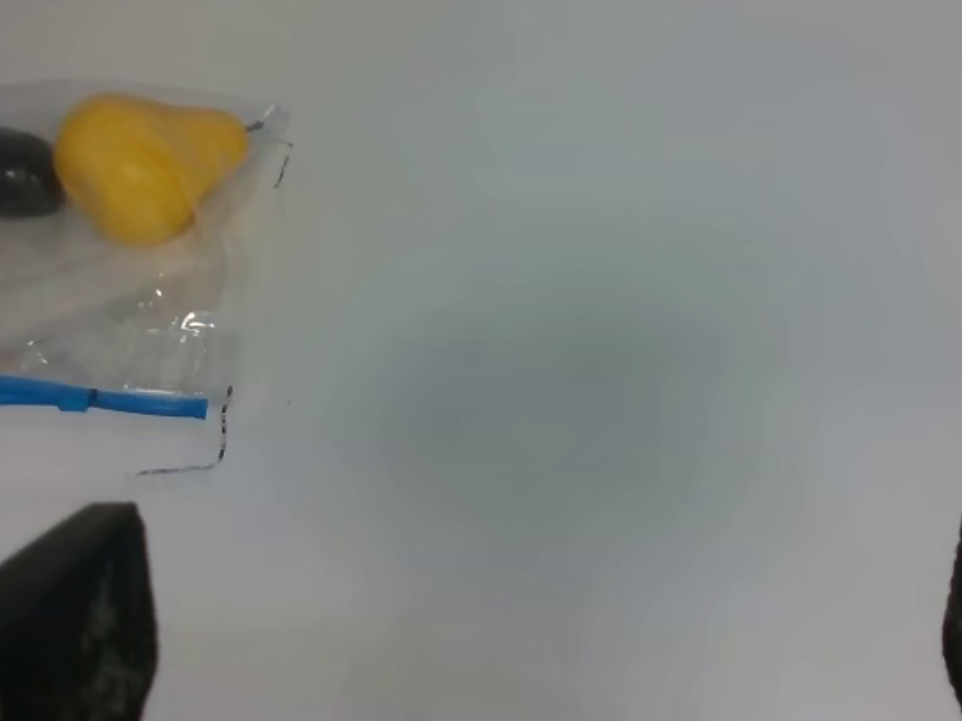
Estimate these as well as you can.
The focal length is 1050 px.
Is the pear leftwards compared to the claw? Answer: Yes
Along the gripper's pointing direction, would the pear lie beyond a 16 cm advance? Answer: Yes
